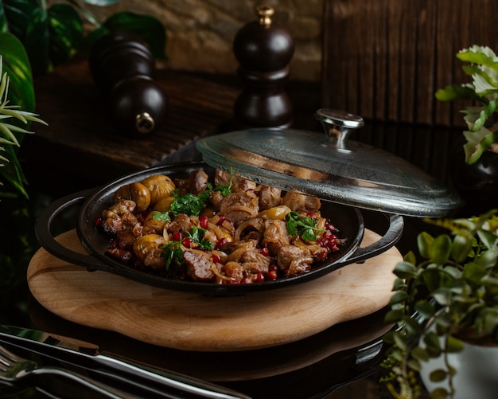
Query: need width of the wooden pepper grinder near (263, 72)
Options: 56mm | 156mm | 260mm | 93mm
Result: 56mm
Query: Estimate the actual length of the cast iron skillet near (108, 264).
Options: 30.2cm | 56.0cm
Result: 30.2cm
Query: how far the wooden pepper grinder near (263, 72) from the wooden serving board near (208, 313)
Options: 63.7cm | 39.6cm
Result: 39.6cm
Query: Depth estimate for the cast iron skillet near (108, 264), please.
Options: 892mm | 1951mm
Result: 892mm
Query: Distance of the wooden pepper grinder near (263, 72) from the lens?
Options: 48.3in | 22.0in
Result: 48.3in
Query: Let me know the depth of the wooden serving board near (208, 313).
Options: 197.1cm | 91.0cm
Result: 91.0cm
